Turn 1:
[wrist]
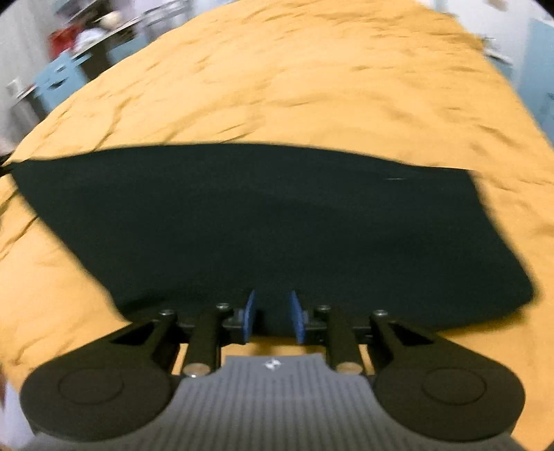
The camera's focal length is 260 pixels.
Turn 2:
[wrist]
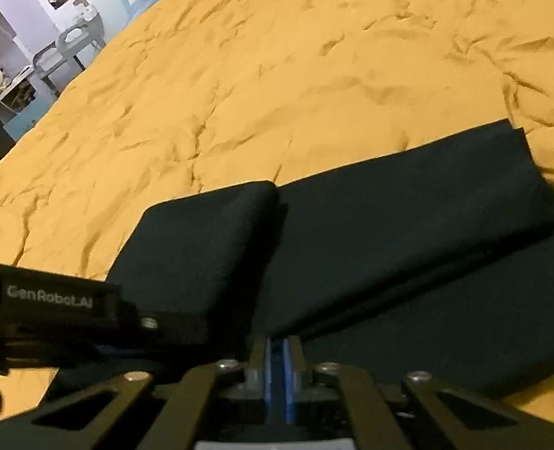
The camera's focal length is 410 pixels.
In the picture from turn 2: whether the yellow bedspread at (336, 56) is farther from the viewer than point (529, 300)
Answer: yes
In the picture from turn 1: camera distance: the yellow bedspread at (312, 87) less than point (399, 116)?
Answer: no
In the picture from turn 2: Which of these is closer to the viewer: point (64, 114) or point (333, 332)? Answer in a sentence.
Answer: Point (333, 332) is closest.
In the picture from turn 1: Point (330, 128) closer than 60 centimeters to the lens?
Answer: yes
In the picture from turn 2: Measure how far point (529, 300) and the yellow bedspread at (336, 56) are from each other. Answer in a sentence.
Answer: I get 43.0 centimeters.
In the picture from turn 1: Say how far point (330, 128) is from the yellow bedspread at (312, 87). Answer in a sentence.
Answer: That's roughly 14.3 centimeters.
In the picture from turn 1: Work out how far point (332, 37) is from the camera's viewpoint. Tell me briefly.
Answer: Around 64.9 centimeters.
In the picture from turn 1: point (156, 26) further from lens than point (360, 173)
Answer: yes
